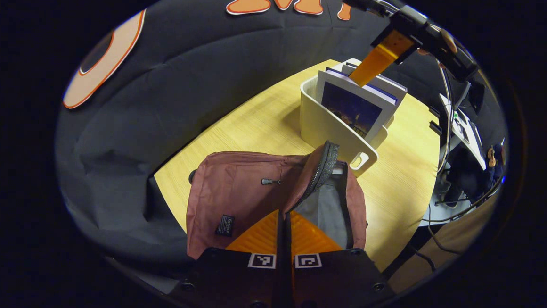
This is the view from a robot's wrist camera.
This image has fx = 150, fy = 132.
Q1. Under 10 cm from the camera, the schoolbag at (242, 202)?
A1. No.

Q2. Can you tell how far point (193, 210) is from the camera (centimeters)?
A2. 26.6 cm.

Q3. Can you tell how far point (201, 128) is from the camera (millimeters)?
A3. 446 mm.

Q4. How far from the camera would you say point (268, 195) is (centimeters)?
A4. 29.0 cm.

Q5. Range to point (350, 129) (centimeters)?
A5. 27.0 cm.

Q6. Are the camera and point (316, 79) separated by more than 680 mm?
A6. No.

